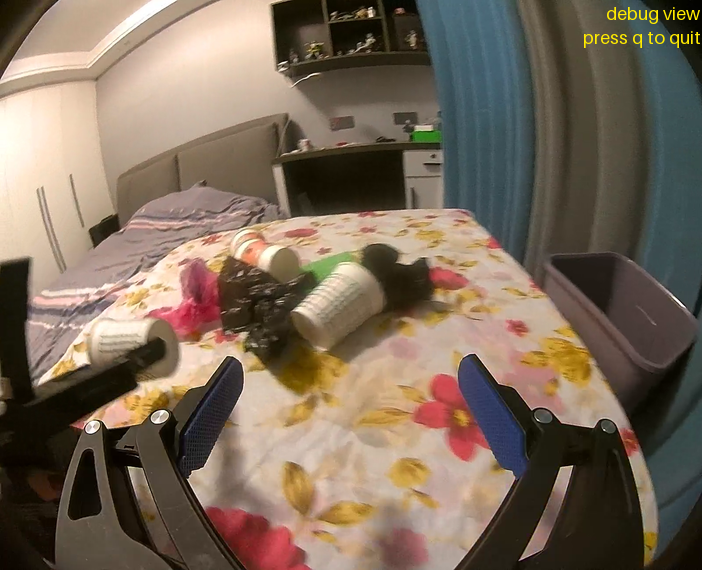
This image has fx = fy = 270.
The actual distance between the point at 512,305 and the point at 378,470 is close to 25 cm.
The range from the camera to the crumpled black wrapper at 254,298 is 30 cm.
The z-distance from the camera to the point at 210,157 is 162 cm.
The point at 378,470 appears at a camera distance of 16 cm.
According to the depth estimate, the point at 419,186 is 136 cm from the camera.
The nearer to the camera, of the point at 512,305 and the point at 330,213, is the point at 512,305.
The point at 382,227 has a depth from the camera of 57 cm.
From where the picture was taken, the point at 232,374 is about 10 cm away.
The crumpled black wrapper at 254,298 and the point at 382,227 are 35 cm apart.
